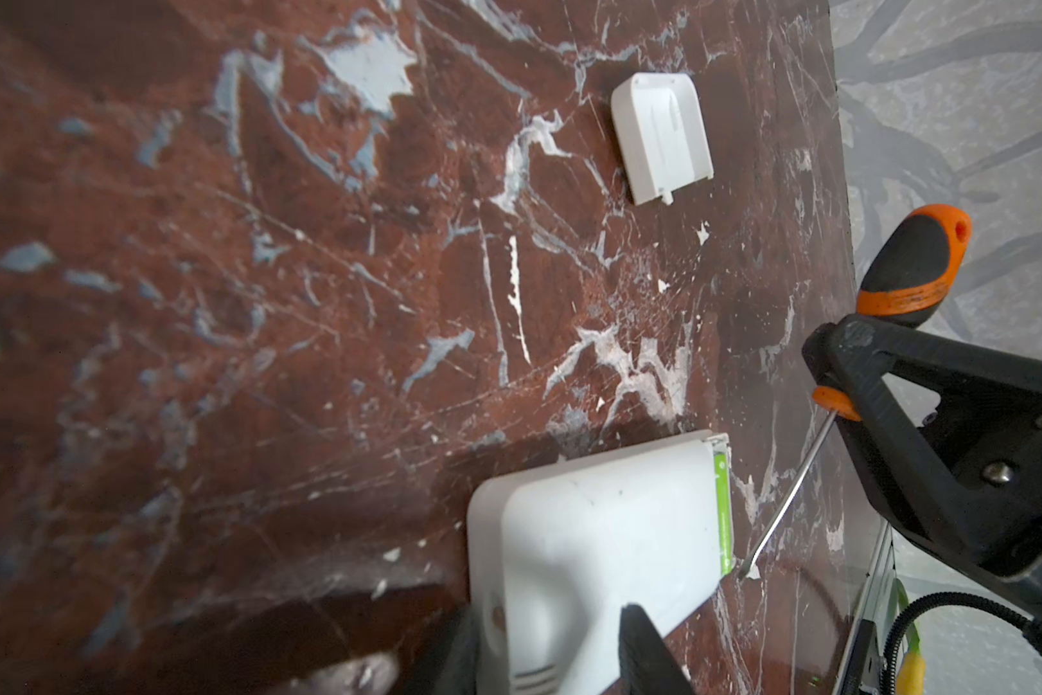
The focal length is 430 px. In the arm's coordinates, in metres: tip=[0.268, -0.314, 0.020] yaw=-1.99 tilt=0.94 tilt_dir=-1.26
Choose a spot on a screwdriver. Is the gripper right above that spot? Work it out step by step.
Screwdriver: pixel (909, 279)
Going straight down, the gripper lands at: (541, 634)
Gap right in the image ≈ 0.128 m
Gap up in the image ≈ 0.091 m
Image right, in the arm's axes = (cos(yaw), sin(yaw)) = (cos(-1.99), sin(-1.99)) = (-0.407, -0.913)
Image up, in the arm's axes = (-sin(yaw), cos(yaw)) = (0.913, -0.407)
Move = gap right · image right + gap up · image up = 0.128 · (-0.407, -0.913) + 0.091 · (0.913, -0.407) = (0.031, -0.154) m
New position = tip + move = (0.268, -0.314) + (0.031, -0.154) = (0.299, -0.468) m
Length of the move = √(0.031² + (-0.154)²) = 0.157 m
Lined up (within 0.02 m)? 0.157 ≥ 0.02, so no
